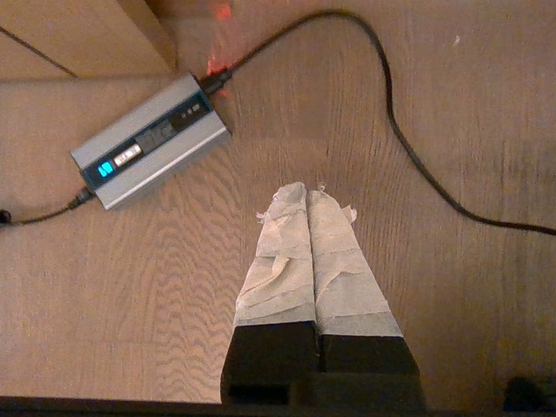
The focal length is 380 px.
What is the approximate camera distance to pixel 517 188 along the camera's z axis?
0.609 meters

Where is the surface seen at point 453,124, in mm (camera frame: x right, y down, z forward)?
(280, -134, 611)

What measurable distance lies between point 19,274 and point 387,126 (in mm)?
669

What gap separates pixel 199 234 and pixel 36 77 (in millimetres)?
365

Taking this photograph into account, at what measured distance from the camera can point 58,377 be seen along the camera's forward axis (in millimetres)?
628

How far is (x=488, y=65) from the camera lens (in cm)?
61.0

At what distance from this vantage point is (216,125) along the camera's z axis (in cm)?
56.6

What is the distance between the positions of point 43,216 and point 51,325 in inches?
7.46

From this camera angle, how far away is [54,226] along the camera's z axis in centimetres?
62.8

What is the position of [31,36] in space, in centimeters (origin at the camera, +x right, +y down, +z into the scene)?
(-30.7, -21.4, 45.9)

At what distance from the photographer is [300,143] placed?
61.6 cm

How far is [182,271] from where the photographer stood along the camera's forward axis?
0.621 metres

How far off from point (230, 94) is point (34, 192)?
0.375 m

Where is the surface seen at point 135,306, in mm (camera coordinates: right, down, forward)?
(-241, 166, 623)

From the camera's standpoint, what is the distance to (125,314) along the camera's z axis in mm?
624

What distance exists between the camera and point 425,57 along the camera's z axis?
612 millimetres

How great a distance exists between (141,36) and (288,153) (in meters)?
0.271

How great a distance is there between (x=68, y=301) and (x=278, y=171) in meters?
0.421
